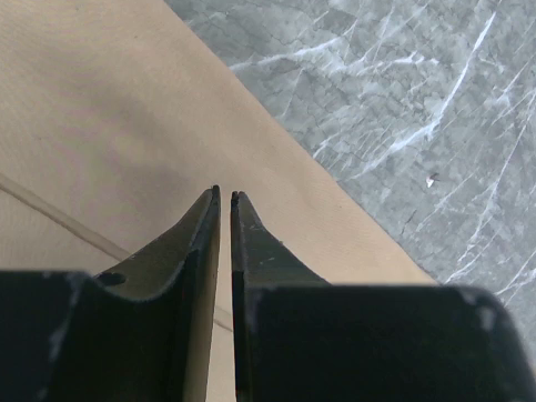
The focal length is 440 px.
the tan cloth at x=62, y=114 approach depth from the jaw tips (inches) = 1.6
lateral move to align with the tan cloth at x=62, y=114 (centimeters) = left: 6.9
